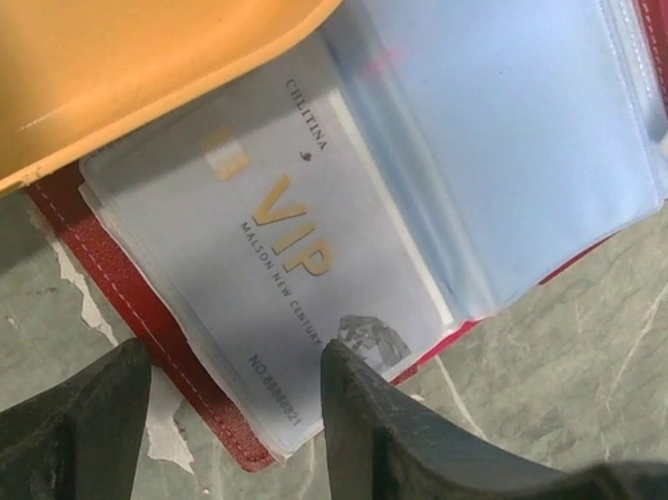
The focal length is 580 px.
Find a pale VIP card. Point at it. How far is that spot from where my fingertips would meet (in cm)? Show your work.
Where the fingertips would meet: pixel (232, 349), depth: about 14.9 cm
Pale VIP card: pixel (251, 216), depth: about 14.0 cm
Ahead = object depth - fingertip depth = 14.0 - 14.9 = -0.9 cm
Right of the fingertips: about 0.5 cm
Down from the fingertips: about -3.3 cm
Straight-line distance = sqrt(ahead^2 + right^2 + down^2) = sqrt((-0.9)^2 + 0.5^2 + (-3.3)^2) = 3.5 cm
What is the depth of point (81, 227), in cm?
13.8
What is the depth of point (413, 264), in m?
0.153
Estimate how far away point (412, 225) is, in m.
0.150
